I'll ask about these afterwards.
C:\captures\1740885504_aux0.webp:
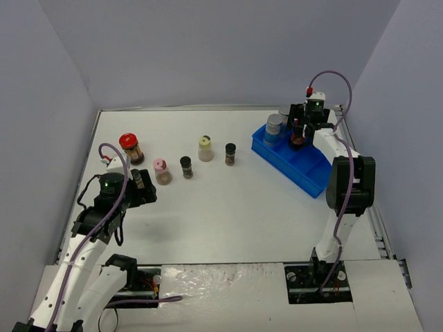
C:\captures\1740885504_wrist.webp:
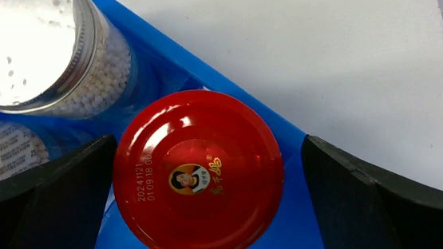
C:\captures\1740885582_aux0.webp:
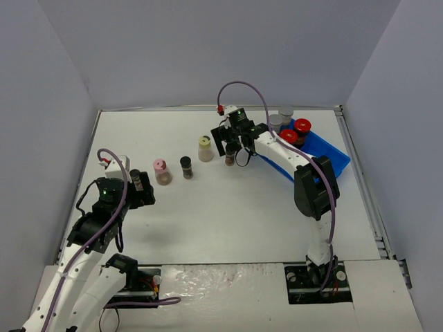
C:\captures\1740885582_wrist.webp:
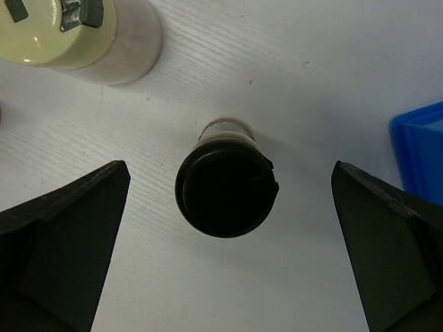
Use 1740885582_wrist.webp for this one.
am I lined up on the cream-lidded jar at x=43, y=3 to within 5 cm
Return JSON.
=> {"result": false}
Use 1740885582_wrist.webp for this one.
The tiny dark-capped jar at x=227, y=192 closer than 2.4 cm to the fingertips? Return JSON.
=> {"result": true}
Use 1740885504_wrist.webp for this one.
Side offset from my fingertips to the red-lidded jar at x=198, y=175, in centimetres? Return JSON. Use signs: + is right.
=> {"right_cm": -0.3}
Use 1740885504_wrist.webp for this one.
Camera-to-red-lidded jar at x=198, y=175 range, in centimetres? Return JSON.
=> {"result_cm": 11.8}
